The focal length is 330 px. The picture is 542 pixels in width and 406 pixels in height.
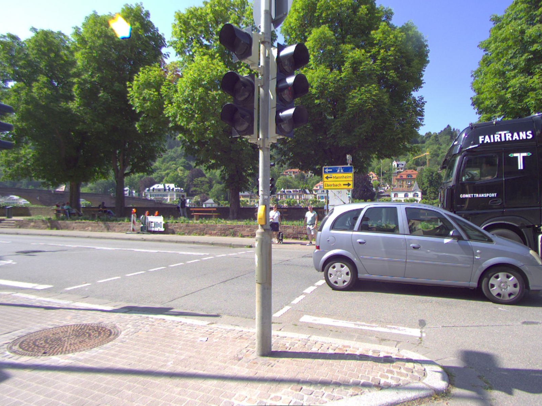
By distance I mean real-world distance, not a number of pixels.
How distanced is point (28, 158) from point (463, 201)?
32.8 meters

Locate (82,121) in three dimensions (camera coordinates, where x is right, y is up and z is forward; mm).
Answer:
(-14791, 6144, 27049)

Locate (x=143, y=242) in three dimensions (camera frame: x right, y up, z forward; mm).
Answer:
(-5569, -1667, 14924)

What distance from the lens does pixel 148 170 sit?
104 feet

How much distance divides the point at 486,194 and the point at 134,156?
30539 mm

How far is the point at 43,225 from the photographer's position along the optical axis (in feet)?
81.5

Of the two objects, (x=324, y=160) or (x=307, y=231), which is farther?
(x=324, y=160)

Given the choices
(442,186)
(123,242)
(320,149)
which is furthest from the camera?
(320,149)

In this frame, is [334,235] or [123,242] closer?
[334,235]

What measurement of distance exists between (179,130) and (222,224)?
943cm

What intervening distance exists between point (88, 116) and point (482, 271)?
26.6 m

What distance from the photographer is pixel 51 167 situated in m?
29.1

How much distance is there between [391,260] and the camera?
18.8 ft

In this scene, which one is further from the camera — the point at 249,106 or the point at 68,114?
the point at 68,114

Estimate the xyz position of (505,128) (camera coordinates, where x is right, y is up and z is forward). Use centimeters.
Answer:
(623, 189, 859)

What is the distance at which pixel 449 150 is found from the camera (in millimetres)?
9369

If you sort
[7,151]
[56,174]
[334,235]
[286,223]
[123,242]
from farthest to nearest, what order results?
[7,151] → [56,174] → [123,242] → [286,223] → [334,235]

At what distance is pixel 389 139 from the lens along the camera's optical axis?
63.4 ft

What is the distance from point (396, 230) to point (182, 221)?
50.7 feet

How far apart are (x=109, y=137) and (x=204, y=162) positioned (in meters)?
8.60

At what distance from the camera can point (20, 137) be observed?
26450mm

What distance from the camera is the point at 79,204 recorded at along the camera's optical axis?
3363 cm

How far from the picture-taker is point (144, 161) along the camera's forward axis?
30615mm
